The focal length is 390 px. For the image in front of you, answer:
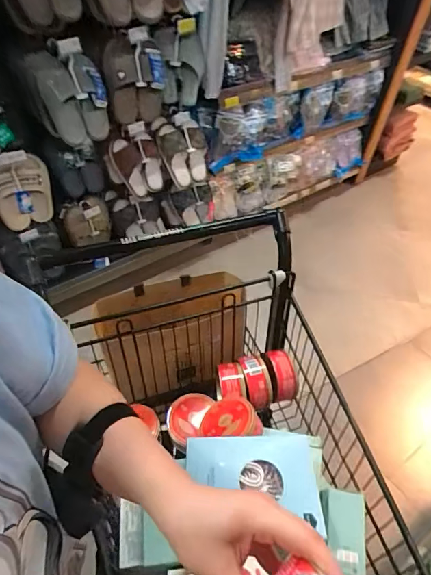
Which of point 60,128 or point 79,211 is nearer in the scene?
point 60,128

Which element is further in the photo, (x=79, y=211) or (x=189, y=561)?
(x=79, y=211)

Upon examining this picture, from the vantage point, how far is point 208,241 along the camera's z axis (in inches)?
88.47

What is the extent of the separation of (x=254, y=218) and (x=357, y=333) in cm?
161.9

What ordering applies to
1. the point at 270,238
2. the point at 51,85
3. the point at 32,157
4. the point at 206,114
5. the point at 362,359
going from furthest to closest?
1. the point at 270,238
2. the point at 362,359
3. the point at 206,114
4. the point at 32,157
5. the point at 51,85

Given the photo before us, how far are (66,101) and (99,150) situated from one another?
0.305 m

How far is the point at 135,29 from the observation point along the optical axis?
53.08 inches

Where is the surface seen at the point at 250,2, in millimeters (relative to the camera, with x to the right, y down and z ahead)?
(144, -1162, 1570)

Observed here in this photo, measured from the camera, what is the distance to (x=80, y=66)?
137.0cm

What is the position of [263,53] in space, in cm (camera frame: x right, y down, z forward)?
(22.6, -111.0, 183.0)

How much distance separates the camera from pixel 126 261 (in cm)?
202.5

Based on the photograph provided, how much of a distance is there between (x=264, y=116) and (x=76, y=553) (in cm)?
190.7

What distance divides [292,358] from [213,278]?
0.245m

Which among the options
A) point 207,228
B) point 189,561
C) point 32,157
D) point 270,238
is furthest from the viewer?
point 270,238

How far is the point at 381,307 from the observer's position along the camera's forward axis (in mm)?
2193

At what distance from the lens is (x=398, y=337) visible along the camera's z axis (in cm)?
207.7

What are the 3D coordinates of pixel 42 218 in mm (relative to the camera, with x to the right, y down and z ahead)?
(-748, -299, 1661)

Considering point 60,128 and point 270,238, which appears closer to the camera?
point 60,128

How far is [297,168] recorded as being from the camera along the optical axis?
94.62 inches

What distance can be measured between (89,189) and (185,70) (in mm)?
680

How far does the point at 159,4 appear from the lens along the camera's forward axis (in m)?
1.279

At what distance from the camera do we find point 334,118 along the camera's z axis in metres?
2.311

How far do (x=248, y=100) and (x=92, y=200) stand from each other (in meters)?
0.897
